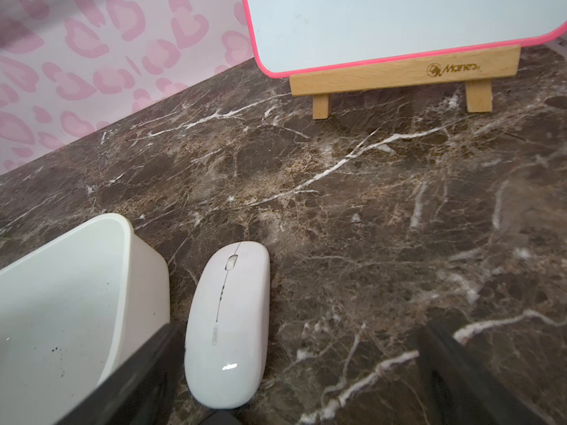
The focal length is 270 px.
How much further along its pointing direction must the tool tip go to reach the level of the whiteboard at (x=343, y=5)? ~9.0 in
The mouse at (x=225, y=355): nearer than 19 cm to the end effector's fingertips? Yes
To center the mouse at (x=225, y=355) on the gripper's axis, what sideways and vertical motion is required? Left: 1.8 in and down: 3.2 in
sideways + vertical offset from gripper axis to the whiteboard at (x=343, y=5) Right: 1.6 in and up: 4.6 in
